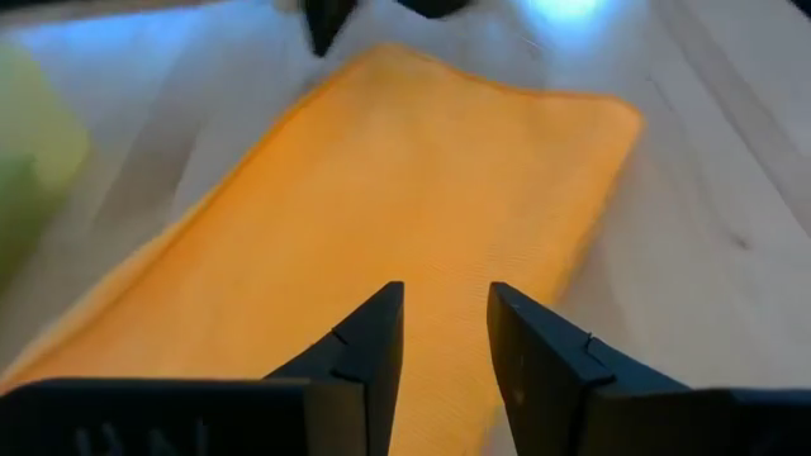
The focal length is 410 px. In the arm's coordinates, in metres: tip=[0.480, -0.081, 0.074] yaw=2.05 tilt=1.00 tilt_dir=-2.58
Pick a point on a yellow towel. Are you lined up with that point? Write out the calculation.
Yellow towel: at (426, 179)
Where the gripper would land if lowered vertically: (457, 384)
Gap right in the image ~ -0.009 m
Gap up in the image ~ 0.114 m
Image right, in the arm's axes = (cos(yaw), sin(yaw)) = (cos(2.05), sin(2.05)) = (-0.461, 0.887)
Image up, in the arm's axes = (-sin(yaw), cos(yaw)) = (-0.887, -0.461)
Move = gap right * image right + gap up * image up = -0.009 * (-0.461, 0.887) + 0.114 * (-0.887, -0.461) = (-0.097, -0.061) m
Goal = tip + move = (0.480, -0.081) + (-0.097, -0.061) = (0.383, -0.142) m
Distance to move = sqrt((-0.097)**2 + (-0.061)**2) = 0.115 m
Lined up (within 0.02 m)? 0.115 >= 0.02, so no
